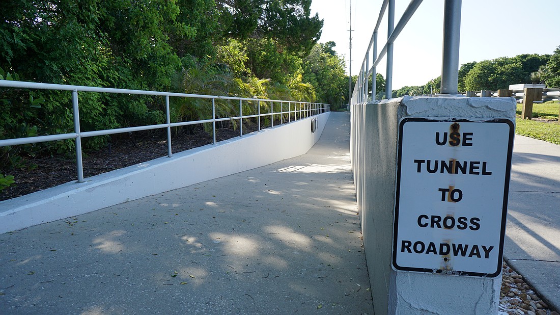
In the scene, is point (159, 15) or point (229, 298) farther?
point (159, 15)

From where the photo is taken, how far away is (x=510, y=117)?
1619 mm

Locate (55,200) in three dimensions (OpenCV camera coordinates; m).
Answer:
(-2.20, 0.42, 3.80)

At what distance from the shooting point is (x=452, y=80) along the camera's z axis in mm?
1782

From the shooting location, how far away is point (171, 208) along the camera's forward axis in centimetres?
449

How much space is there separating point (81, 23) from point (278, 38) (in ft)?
49.0

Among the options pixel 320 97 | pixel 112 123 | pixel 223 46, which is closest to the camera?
pixel 112 123

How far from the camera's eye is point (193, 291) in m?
2.58

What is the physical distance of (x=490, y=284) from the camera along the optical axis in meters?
1.71

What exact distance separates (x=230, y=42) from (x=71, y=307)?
59.8 feet

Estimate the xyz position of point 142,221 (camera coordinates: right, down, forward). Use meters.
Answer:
(-1.40, 0.65, 3.95)

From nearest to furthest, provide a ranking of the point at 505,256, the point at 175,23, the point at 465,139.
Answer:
the point at 465,139 < the point at 505,256 < the point at 175,23

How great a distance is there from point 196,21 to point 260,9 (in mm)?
8534

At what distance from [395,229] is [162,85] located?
785cm

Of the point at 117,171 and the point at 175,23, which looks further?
the point at 175,23

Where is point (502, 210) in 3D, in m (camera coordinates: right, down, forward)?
(0.95, 0.23, 1.66)

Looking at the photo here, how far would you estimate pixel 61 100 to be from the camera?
18.3 feet

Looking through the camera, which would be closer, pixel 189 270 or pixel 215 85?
pixel 189 270

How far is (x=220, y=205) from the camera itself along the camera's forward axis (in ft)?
15.7

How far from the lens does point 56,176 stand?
4828 mm

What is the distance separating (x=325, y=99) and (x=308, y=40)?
4326cm

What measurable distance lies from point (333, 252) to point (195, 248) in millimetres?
1188

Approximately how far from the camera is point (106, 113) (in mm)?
7156
